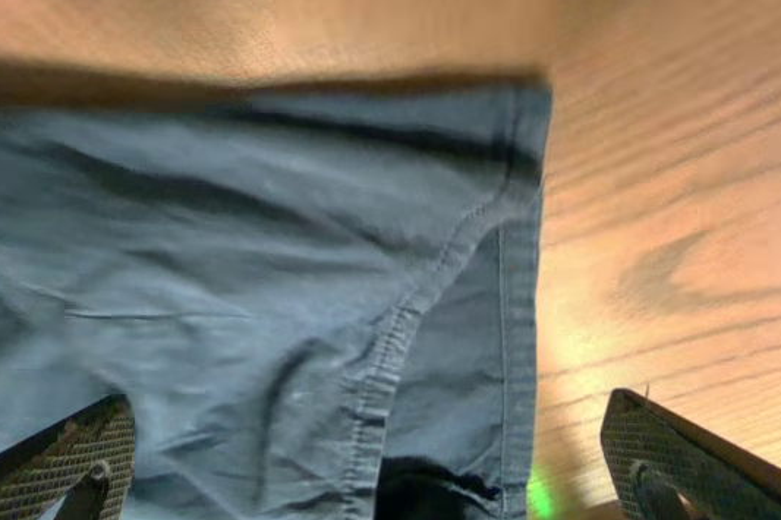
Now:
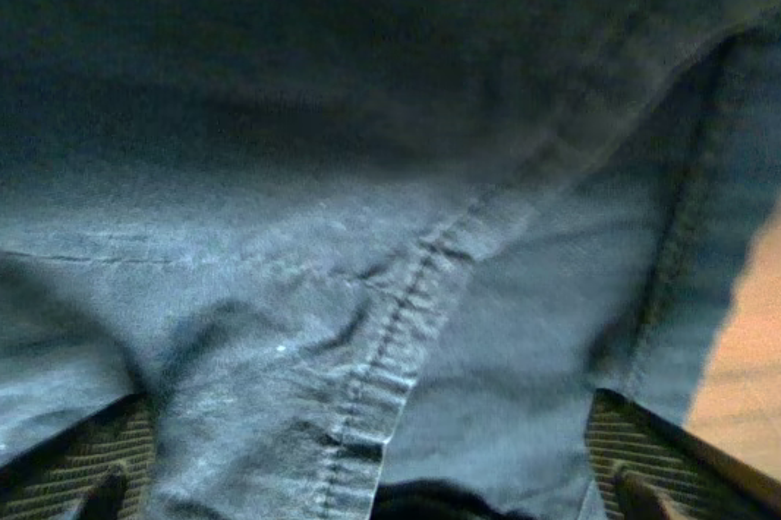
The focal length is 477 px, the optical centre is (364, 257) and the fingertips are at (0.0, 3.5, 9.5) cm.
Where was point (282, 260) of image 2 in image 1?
[338, 316]
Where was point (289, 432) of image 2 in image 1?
[335, 414]
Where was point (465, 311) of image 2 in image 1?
[419, 339]
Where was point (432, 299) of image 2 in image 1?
[404, 332]
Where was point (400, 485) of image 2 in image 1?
[397, 460]
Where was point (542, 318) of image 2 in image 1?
[456, 341]
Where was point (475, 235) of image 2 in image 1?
[419, 302]
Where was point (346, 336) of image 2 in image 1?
[365, 354]
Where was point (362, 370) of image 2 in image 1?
[373, 372]
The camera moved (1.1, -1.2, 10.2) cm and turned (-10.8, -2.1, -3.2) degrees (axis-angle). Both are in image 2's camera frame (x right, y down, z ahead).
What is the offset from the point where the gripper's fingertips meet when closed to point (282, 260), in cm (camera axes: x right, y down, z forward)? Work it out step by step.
Match in image 1: (338, 316)
Lens distortion: small
Without the rotation = (338, 316) rotated by (10.8, 2.1, 3.2) degrees = (355, 225)
Shift in x = 355 − 282 = 73 px
Pixels from centre = 355 − 364 = -9 px
Depth = (focal length × move right − pixels from centre × move ahead) ÷ shift = (477 × 1.1 − (-9) × 10.2) ÷ 73 = (524.7 − (-91.8)) ÷ 73 = 616.5 ÷ 73 = 8.4 cm
Right of the camera = (x − centre x) × depth ÷ focal length = (282 − 364) × 8.4 ÷ 477 = -1.4 cm
Down from the camera = (y − centre y) × depth ÷ focal length = (260 − 257) × 8.4 ÷ 477 = 0.1 cm
Offset = (right, down, depth) − fingertips = (-1.4, 0.1, 8.4) − (0.0, 3.5, 9.5) = (-1.4, -3.4, -1.1) cm
Between the fingers? no
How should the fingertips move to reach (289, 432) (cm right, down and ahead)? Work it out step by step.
Match in image 1: (335, 414)
Lens distortion: small
Without the rotation = (335, 414) rotated by (10.8, 2.1, 3.2) degrees = (348, 318)
Shift in y = 318 − 432 = -114 px
Pixels from centre = 318 − 257 = 61 px
Depth = (focal length × move down − pixels from centre × move ahead) ÷ shift = (477 × (-1.2) − 61 × 10.2) ÷ (-114) = (-572.4 − 622.2) ÷ (-114) = -1194.6 ÷ (-114) = 10.5 cm
Right of the camera = (x − centre x) × depth ÷ focal length = (289 − 364) × 10.5 ÷ 477 = -1.7 cm
Down from the camera = (y − centre y) × depth ÷ focal length = (432 − 257) × 10.5 ÷ 477 = 3.9 cm
Offset = (right, down, depth) − fingertips = (-1.7, 3.9, 10.5) − (0.0, 3.5, 9.5) = (-1.7, 0.4, 1.0) cm
Between the fingers? maybe
